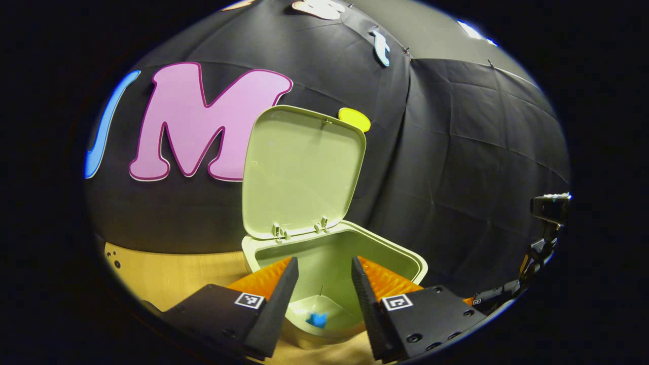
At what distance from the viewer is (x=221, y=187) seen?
330 mm

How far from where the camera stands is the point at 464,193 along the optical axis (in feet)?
1.70

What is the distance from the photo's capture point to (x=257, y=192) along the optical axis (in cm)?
19.0

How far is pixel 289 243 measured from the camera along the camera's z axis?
22.4cm

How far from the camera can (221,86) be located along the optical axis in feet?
0.77

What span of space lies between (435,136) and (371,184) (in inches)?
14.21

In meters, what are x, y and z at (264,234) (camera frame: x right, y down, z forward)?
(-0.086, 0.077, 0.213)

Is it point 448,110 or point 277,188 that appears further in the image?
point 448,110

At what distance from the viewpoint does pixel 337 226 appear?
0.950 ft

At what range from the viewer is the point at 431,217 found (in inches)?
20.73

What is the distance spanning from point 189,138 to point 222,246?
37.1 cm

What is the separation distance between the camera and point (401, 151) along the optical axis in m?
0.62

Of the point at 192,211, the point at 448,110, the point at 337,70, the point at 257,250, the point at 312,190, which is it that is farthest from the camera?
the point at 448,110

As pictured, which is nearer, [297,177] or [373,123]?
[297,177]

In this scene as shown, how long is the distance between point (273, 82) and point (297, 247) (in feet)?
1.37

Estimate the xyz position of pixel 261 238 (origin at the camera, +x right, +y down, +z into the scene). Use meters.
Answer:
(-0.088, 0.081, 0.205)

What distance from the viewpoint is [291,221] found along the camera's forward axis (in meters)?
0.24

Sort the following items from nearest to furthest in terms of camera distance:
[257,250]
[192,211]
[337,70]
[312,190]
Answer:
[257,250]
[312,190]
[192,211]
[337,70]

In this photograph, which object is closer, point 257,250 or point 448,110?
point 257,250

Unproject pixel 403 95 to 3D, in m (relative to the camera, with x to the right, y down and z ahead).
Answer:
(0.369, -0.492, 0.580)

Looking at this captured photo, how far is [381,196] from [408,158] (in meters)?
0.22

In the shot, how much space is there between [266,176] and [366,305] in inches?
7.22

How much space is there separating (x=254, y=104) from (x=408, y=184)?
0.62 m
